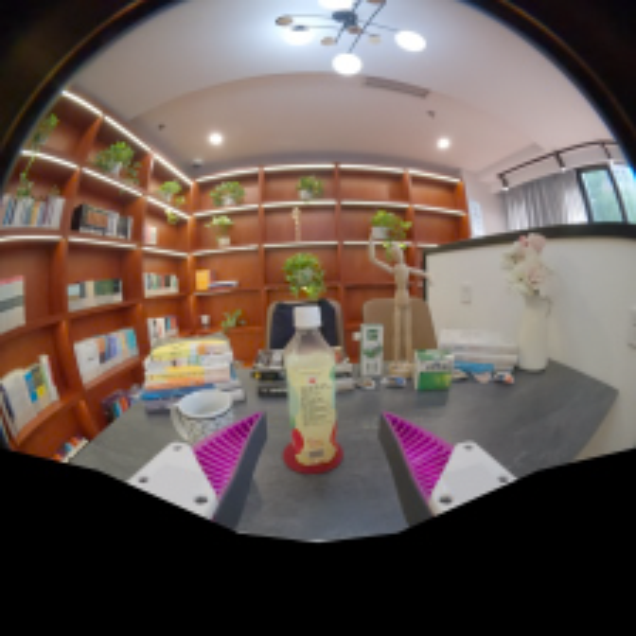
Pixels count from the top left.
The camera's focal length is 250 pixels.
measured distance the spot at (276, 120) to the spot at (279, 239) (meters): 1.28
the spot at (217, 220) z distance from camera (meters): 2.27
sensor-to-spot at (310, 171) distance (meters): 2.42
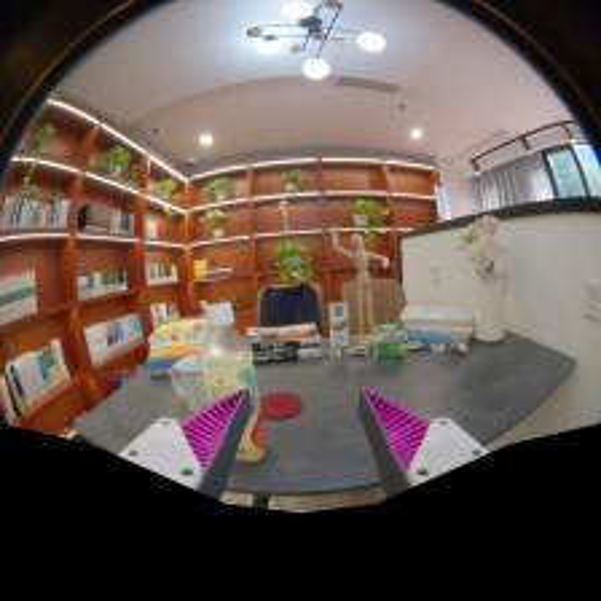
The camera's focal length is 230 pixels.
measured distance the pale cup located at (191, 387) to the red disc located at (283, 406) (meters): 0.17
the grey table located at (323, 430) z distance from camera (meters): 0.32
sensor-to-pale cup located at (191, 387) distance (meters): 0.35
